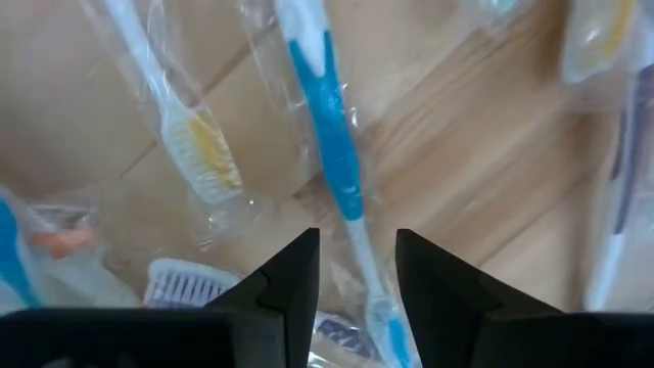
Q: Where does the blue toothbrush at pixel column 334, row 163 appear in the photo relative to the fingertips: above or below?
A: above
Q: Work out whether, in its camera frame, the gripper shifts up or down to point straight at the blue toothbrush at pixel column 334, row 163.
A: up
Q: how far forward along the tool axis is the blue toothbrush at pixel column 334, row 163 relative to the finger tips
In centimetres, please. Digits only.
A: 1.1
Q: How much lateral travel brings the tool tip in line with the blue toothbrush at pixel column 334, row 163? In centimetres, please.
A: 0.8 to the left
